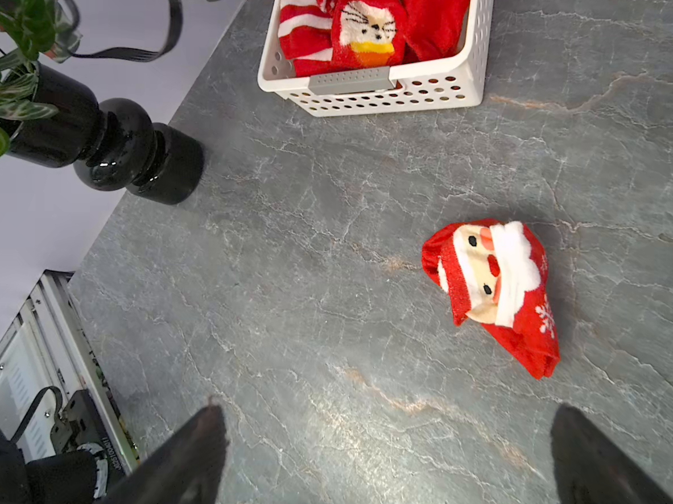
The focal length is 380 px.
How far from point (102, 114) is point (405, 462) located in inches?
17.27

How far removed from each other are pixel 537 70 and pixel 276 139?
0.948ft

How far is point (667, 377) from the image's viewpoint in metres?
0.234

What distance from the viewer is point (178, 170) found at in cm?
49.5

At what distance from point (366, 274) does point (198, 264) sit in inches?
9.04

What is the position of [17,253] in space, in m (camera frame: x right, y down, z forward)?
(-0.466, -0.002, 0.632)

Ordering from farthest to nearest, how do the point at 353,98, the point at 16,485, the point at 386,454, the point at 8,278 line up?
the point at 8,278 → the point at 16,485 → the point at 353,98 → the point at 386,454

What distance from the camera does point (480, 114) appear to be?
0.328 metres

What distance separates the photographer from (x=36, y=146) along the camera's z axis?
39.3 cm

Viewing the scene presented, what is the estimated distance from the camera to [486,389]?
292 mm

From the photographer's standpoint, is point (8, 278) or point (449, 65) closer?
point (449, 65)

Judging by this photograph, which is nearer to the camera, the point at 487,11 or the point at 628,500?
the point at 628,500

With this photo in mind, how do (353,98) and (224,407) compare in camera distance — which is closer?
(353,98)

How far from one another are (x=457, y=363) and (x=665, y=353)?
0.141 m

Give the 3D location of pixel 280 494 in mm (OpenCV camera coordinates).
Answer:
(-47, 202, 375)

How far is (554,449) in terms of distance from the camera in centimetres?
9.4

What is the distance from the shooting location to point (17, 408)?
0.623 meters

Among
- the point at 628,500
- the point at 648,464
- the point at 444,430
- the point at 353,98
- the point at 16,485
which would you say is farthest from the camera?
the point at 16,485

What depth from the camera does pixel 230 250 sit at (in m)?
0.463

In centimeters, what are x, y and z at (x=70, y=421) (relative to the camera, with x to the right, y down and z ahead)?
(-32.2, 19.0, 53.5)

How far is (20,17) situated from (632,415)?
53.9cm

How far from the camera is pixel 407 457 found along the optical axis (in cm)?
31.7
